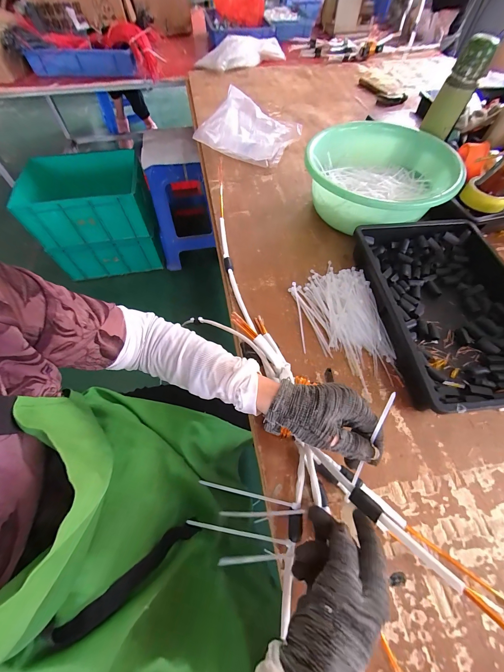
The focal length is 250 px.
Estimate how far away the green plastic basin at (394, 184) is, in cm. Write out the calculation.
Endpoints: (305, 168), (465, 168)
Actual size: about 35.5 cm
Apparent size = 465 - 305 = 160 px
Depth = focal length * actual size / apparent size = 250 * 35.5 / 160 = 55.5 cm
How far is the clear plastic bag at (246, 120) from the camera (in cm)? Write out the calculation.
Endpoints: (210, 115), (281, 158)
Actual size: about 23.4 cm
Apparent size = sqrt((281 - 210)^2 + (158 - 115)^2) = 83 px
Depth = focal length * actual size / apparent size = 250 * 23.4 / 83 = 70.5 cm
